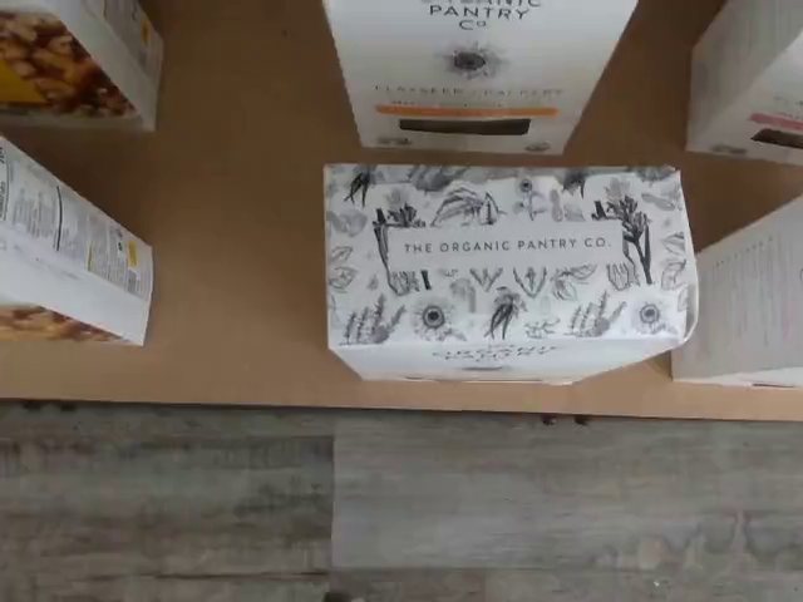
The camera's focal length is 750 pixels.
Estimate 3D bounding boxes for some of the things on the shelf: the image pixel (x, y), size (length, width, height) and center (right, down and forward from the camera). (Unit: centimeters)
white patterned cracker box: [551, 276]; [12.4, 6.4, 19.1]; [3.7, 0.4, 33.9] cm

